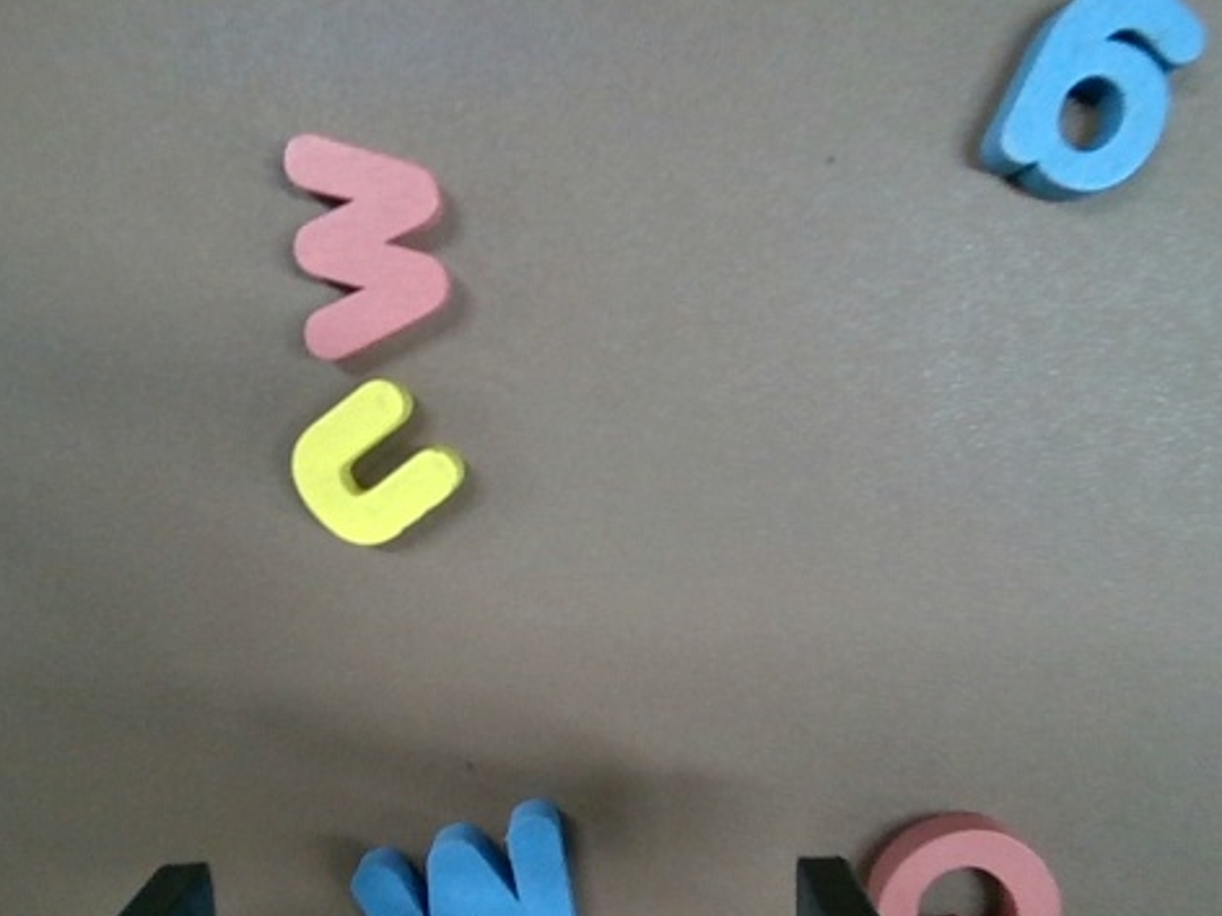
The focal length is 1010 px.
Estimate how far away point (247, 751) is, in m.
0.183
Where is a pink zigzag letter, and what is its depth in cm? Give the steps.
Location: (393, 195)
Opposite edges: (358, 150), (381, 340)
Apparent span = √((381 - 358)² + (340 - 150)²) = 191 px
True span ≈ 3.1 cm
Distance = focal length · true span / apparent span = 1010 · 3.1 / 191 = 16.4 cm
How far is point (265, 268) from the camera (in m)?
0.172
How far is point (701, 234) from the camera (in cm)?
16.9
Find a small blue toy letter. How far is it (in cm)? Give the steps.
Location: (1114, 45)
Opposite edges: (1025, 54), (1164, 124)
Apparent span = √((1164 - 1025)² + (124 - 54)²) = 156 px
True span ≈ 2.5 cm
Distance = focal length · true span / apparent span = 1010 · 2.5 / 156 = 16.2 cm
